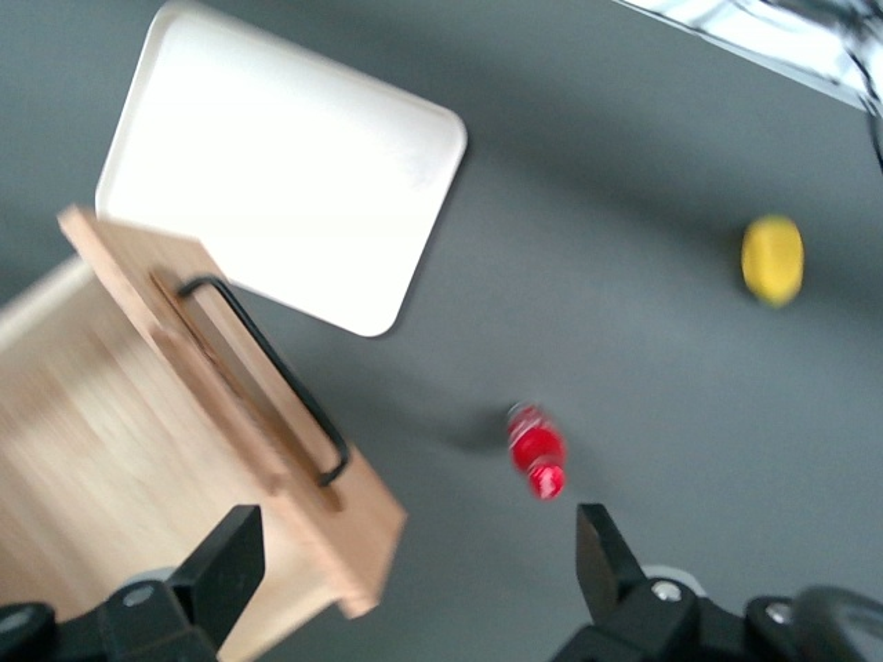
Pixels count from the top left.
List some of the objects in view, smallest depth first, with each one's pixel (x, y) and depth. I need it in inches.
1. wooden drawer: [134, 414], 15.0 in
2. red bottle: [537, 448], 18.9 in
3. yellow object: [773, 251], 21.5 in
4. white tray: [318, 185], 24.1 in

